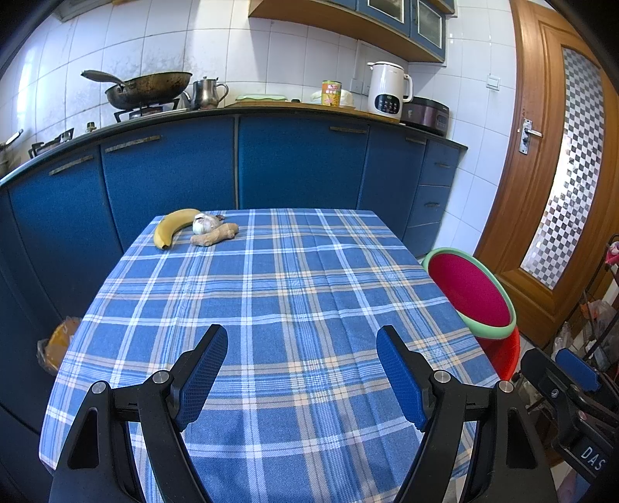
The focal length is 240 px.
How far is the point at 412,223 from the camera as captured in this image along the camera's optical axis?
1173 mm

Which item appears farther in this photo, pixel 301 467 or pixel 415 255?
pixel 415 255

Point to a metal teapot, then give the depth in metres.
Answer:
(205,93), 0.726 metres

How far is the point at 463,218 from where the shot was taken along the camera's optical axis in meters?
1.196

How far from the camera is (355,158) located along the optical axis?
30.78 inches

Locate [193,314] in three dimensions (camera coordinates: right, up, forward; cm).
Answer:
(-13.9, -6.3, 27.3)

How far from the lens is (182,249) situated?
1.272 feet

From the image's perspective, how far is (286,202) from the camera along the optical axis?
75.9 centimetres

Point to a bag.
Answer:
[58,344]

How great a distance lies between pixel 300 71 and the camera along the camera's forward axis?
920 mm

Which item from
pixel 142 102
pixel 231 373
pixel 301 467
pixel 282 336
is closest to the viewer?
pixel 301 467

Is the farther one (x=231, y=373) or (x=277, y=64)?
(x=277, y=64)

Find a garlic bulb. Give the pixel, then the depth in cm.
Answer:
[205, 224], 41.6 cm

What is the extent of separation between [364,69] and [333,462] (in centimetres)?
160.7

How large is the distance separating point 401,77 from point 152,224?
1.126 m

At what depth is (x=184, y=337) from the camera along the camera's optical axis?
241mm

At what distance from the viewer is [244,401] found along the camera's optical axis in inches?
7.53

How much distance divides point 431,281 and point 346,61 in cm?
130.6

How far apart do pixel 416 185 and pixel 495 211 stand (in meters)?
0.475

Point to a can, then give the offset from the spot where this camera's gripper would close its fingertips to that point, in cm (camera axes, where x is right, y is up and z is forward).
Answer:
[332, 93], offset (10.4, 67.1, 58.8)

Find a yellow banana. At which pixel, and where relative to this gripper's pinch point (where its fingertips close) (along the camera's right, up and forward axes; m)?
(172, 230), offset (-0.258, 0.101, 0.285)

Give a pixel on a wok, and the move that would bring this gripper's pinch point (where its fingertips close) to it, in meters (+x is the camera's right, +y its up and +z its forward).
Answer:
(149, 89), offset (-0.470, 0.566, 0.330)

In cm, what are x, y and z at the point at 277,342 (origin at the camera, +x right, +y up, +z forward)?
(-3.0, -8.6, 25.2)
